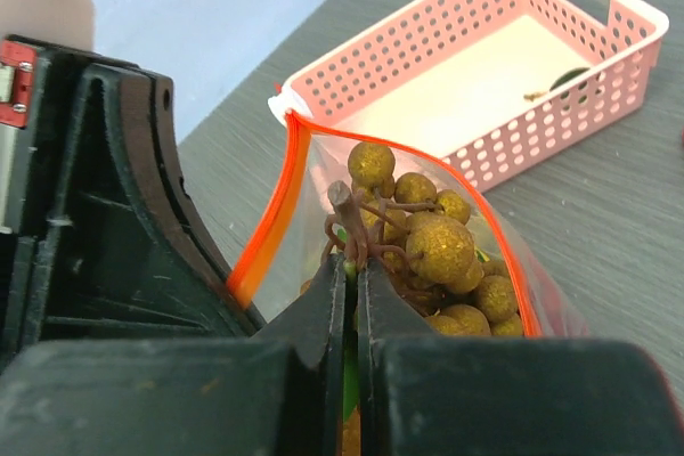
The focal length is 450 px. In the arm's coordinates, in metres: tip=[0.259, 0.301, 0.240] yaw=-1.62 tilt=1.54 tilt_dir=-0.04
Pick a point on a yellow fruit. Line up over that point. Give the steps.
Yellow fruit: at (414, 187)
Where the gripper would land: (480, 417)
Offset right in the picture ≈ 0.020 m (measured in the arm's xy plane; from this camera angle, the point appears left of the landing spot)
Offset up in the picture ≈ 0.039 m
Picture right, in the arm's axes = (cos(yaw), sin(yaw)) = (cos(-1.62), sin(-1.62)) = (-0.049, -0.999)
Picture up, in the arm's axes = (-sin(yaw), cos(yaw)) = (0.999, -0.049)
Move = offset right × picture right + offset up × picture up = 0.020 × (-0.049, -0.999) + 0.039 × (0.999, -0.049) = (0.038, -0.022) m
Goal = tip + move = (0.259, 0.301) + (0.038, -0.022) = (0.297, 0.279) m
Distance to move = √(0.038² + (-0.022)²) = 0.044 m
Lined up already (within 0.02 m)? 0.044 ≥ 0.02, so no
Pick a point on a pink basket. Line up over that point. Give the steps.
Pink basket: at (437, 81)
Where the gripper would land: (480, 417)
Offset right in the picture ≈ 0.015 m (measured in the arm's xy plane; from this camera angle, the point appears left of the landing spot)
Offset up in the picture ≈ 0.353 m
Picture right, in the arm's axes = (cos(yaw), sin(yaw)) = (cos(-1.62), sin(-1.62)) = (-0.049, -0.999)
Picture up, in the arm's axes = (-sin(yaw), cos(yaw)) = (0.999, -0.049)
Move = offset right × picture right + offset up × picture up = 0.015 × (-0.049, -0.999) + 0.353 × (0.999, -0.049) = (0.352, -0.032) m
Goal = tip + move = (0.259, 0.301) + (0.352, -0.032) = (0.611, 0.269) m
Distance to move = √(0.352² + (-0.032)²) = 0.353 m
Lined up already (within 0.02 m)? 0.353 ≥ 0.02, so no
